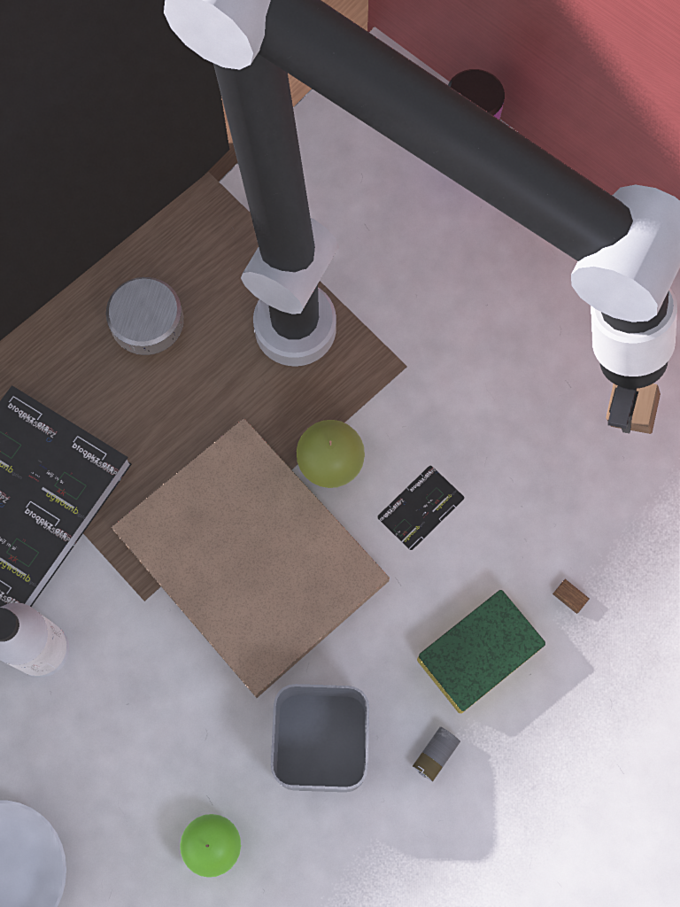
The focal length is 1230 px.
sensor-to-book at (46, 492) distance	1.34 meters
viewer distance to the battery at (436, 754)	1.26 meters
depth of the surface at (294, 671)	1.31 meters
